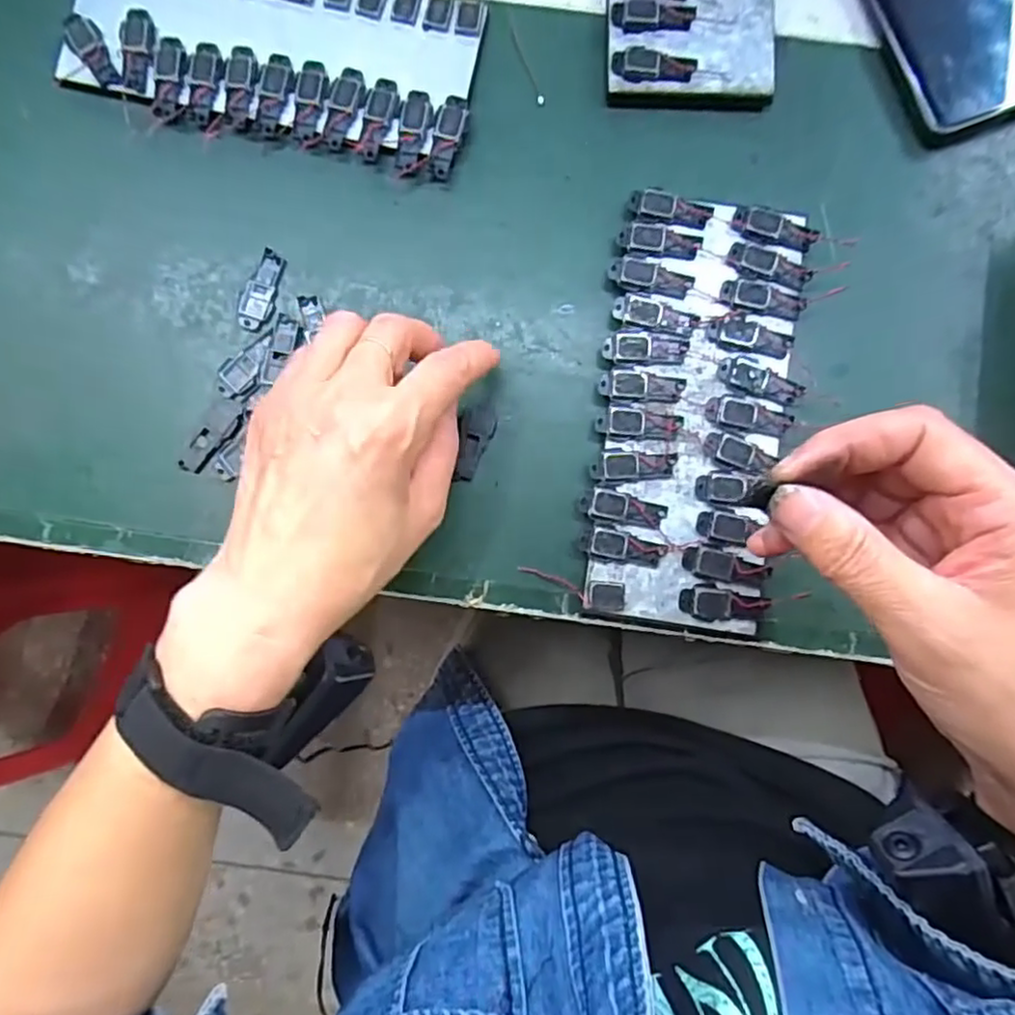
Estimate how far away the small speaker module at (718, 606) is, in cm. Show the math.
Opposite edges: (679, 593), (768, 609)
True span: about 4.1 cm
Span in pixels = sqrt((768 - 679)^2 + (609 - 593)^2) = 90 px
Focal length: about 670 px
Depth = focal length * true span / span in pixels = 670 * 4.1 / 90 = 30.5 cm
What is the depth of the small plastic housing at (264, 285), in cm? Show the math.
Opposite edges: (280, 256), (244, 330)
True span: about 4.0 cm
Span in pixels = sqrt((280 - 244)^2 + (330 - 256)^2) = 82 px
Depth = focal length * true span / span in pixels = 670 * 4.0 / 82 = 32.7 cm
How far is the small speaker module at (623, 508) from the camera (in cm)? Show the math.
Opposite edges: (582, 499), (664, 518)
True span: about 4.0 cm
Span in pixels = sqrt((664 - 582)^2 + (518 - 499)^2) = 84 px
Depth = focal length * true span / span in pixels = 670 * 4.0 / 84 = 31.9 cm
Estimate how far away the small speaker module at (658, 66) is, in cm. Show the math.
Opposite edges: (610, 65), (696, 65)
True span: about 4.2 cm
Span in pixels = 696 - 610 = 86 px
Depth = focal length * true span / span in pixels = 670 * 4.2 / 86 = 32.7 cm
